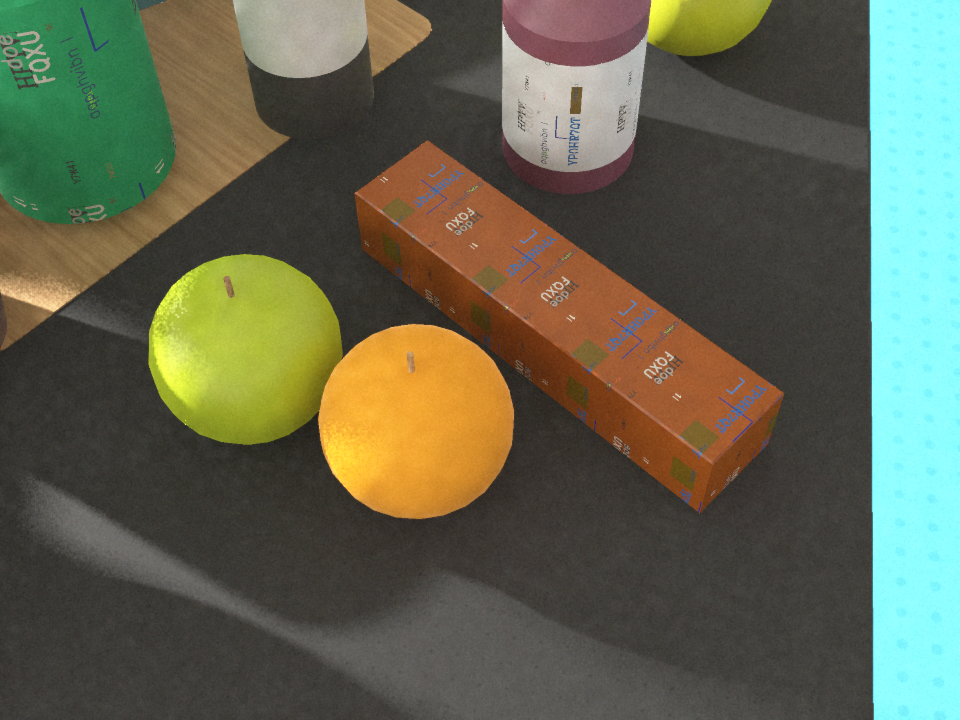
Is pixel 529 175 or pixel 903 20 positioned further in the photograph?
pixel 903 20

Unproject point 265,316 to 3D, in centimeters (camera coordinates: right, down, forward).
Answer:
(-8.1, -1.6, 48.3)

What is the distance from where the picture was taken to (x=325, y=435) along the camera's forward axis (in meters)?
0.479

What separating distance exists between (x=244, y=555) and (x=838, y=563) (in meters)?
0.231

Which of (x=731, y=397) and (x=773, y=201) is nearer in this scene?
(x=731, y=397)

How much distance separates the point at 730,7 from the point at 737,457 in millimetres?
236

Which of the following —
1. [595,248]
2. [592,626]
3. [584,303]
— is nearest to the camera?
[592,626]

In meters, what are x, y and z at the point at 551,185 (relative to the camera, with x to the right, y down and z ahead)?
(0.034, -0.082, 0.606)

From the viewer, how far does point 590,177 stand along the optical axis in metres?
0.601

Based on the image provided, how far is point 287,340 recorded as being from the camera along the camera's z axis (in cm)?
48.5

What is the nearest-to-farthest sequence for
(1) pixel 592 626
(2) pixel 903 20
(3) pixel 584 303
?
(1) pixel 592 626
(3) pixel 584 303
(2) pixel 903 20

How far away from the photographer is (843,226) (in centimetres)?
59.5

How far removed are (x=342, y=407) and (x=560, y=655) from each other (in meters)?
0.122

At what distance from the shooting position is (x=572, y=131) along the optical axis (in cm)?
57.5

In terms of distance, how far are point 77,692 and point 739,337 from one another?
0.305 meters

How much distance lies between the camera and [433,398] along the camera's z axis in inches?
18.19

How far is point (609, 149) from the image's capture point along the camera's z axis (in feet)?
1.940

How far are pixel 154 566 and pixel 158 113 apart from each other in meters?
0.213

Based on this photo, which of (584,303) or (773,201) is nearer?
(584,303)

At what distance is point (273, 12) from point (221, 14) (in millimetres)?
130

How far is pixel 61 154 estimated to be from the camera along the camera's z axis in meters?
0.557

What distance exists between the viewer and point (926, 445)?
1388 millimetres

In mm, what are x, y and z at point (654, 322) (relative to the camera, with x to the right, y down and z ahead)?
(70, -15, 515)
